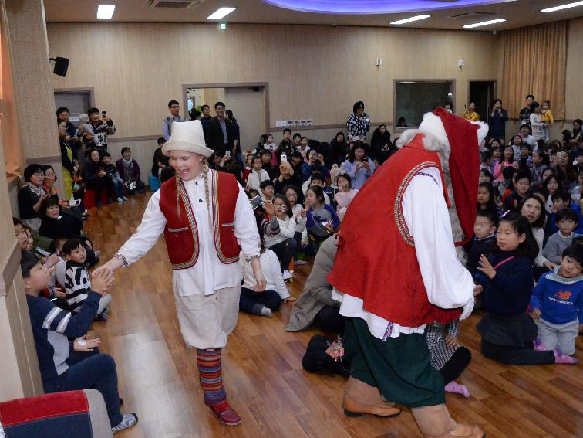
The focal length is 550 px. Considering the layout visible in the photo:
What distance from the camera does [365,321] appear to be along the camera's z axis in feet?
7.73

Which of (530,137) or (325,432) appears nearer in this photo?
(325,432)

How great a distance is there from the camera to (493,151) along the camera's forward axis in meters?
8.60

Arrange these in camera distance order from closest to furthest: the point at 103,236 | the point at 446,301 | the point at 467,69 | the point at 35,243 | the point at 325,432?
the point at 446,301, the point at 325,432, the point at 35,243, the point at 103,236, the point at 467,69

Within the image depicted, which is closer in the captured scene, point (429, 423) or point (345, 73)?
point (429, 423)

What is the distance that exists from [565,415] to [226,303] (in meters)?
1.76

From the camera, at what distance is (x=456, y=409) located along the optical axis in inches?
110

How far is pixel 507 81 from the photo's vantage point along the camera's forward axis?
13275mm

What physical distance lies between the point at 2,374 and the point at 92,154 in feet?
24.6

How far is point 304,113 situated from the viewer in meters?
11.7

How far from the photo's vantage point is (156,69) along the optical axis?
409 inches

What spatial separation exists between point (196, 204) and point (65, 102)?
879 centimetres

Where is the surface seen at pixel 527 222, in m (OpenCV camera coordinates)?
(1.42, 0.02, 3.28)

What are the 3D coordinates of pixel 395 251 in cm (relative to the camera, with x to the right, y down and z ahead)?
(41, 13, 217)

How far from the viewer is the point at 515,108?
519 inches

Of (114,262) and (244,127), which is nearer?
(114,262)

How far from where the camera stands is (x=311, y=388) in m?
3.04

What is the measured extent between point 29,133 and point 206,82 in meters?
4.85

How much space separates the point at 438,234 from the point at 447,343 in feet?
3.51

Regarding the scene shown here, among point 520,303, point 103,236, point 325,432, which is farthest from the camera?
point 103,236

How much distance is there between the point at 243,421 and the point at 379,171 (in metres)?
1.43

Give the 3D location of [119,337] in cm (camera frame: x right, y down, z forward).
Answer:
(-120, 82, 383)

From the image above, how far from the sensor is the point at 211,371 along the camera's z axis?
266 centimetres
